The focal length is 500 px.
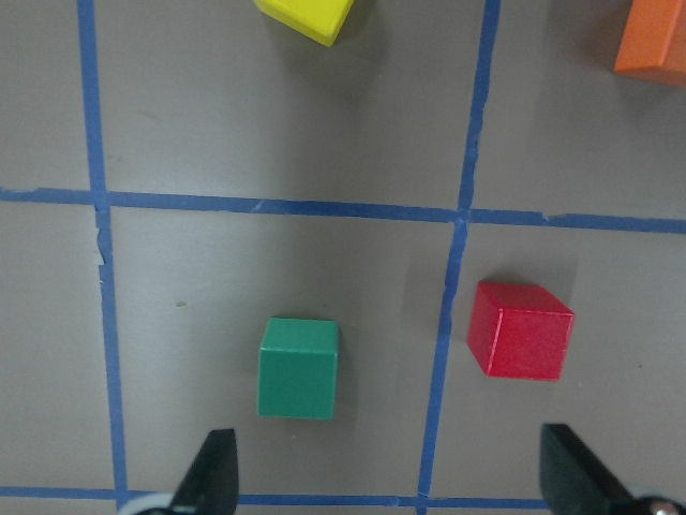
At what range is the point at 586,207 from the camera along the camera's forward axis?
1.114 feet

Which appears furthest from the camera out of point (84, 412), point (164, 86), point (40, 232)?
point (84, 412)

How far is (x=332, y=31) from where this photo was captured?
0.846 feet

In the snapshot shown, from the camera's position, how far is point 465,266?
34.9 centimetres

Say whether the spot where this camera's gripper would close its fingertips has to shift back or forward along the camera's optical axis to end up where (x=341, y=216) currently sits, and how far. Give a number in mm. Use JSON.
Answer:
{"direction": "forward", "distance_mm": 176}

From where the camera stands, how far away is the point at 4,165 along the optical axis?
32.0 centimetres

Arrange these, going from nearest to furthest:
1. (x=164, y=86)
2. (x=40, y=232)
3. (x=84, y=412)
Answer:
(x=164, y=86)
(x=40, y=232)
(x=84, y=412)

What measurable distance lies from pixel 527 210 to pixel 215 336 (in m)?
0.24

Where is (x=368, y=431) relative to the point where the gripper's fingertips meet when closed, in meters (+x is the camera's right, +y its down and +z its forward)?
(0.005, 0.076, 0.225)

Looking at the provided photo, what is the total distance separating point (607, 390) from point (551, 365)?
10.0 centimetres

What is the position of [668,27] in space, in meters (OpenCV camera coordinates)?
(0.172, -0.124, 0.263)

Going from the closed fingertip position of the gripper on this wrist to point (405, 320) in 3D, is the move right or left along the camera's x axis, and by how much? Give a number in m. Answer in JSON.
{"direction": "right", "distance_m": 0.031}

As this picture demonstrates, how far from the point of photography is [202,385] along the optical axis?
37.0 centimetres

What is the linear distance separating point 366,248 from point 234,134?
0.12 metres

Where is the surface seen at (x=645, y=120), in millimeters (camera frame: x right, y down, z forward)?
(195, -90, 323)

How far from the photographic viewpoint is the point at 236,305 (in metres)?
0.35

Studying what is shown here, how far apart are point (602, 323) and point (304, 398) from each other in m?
0.22

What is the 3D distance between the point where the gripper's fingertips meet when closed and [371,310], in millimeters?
197

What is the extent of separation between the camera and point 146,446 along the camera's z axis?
1.257 feet

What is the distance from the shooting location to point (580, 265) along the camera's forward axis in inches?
13.83

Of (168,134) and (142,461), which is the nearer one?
(168,134)

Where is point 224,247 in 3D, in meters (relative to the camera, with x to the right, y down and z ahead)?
(-0.083, -0.008, 0.340)

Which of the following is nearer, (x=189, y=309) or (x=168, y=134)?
(x=168, y=134)

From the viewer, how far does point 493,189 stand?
0.33m

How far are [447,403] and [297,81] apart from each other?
256mm

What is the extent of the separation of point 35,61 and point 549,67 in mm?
318

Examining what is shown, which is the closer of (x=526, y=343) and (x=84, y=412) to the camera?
(x=526, y=343)
